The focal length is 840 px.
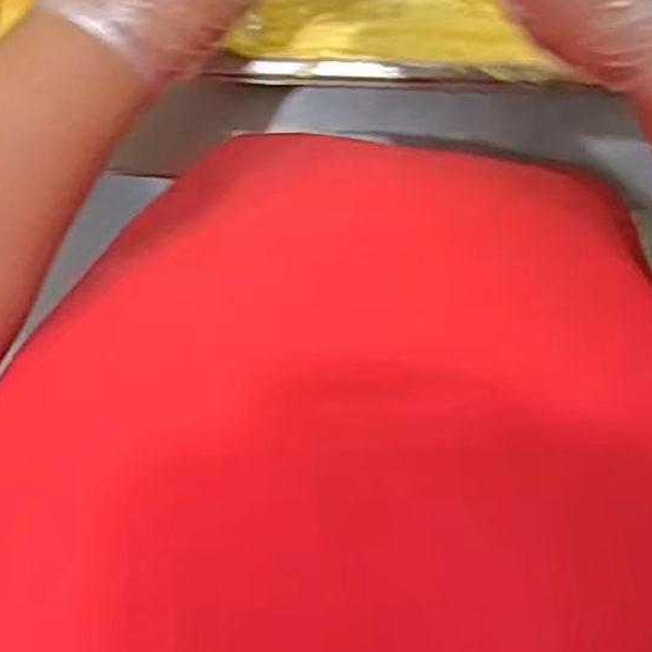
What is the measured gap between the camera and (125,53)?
1.006 feet

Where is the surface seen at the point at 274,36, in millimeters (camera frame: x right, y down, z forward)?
(-30, -166, 459)

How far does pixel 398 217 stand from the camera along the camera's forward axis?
12.73 inches

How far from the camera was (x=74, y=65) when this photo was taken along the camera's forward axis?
0.304 metres

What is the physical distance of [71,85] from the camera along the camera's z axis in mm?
304

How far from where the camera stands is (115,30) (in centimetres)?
30.4

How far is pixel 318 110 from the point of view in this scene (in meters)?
0.483

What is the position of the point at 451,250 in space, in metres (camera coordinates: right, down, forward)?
(0.042, -0.028, 0.297)

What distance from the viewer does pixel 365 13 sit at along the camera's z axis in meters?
0.457

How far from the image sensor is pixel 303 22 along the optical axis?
1.497ft

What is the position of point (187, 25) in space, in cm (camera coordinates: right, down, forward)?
(-5.6, -12.1, 32.1)

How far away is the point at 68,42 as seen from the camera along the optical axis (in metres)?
0.303
